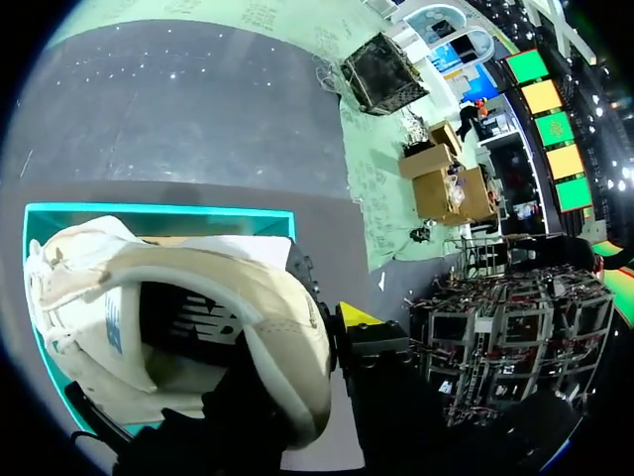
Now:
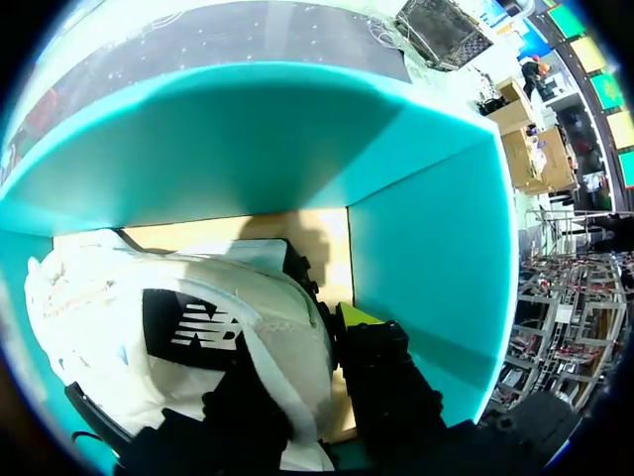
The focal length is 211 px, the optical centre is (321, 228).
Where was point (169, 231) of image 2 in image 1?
[169, 240]
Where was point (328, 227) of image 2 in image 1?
[244, 245]
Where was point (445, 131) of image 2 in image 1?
[271, 218]
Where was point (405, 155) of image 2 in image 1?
[265, 222]
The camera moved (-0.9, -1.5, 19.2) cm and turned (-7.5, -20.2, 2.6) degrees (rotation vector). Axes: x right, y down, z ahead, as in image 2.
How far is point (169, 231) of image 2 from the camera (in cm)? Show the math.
In image 1: (169, 240)
Lens distortion: too large to triangulate
Depth ~ 13.4 cm
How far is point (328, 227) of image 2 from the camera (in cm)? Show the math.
In image 1: (244, 245)
Lens distortion: small
With the camera's turn undone = (244, 245) rotated by (7.5, 20.2, -2.6) degrees = (322, 218)
Parallax in y = 218 - 227 = -9 px, too small to triangulate
Depth ~ 16.8 cm
